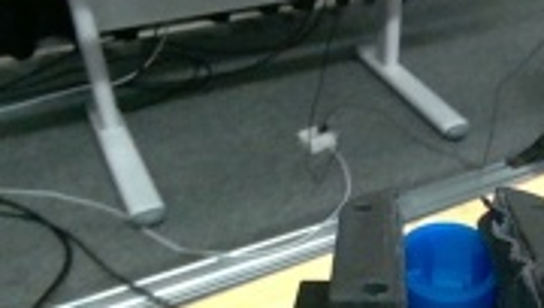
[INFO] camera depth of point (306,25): 7.1ft
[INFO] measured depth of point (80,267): 4.2ft
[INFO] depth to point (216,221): 4.5ft
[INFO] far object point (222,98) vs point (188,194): Point (222,98)
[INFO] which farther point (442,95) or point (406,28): Point (406,28)
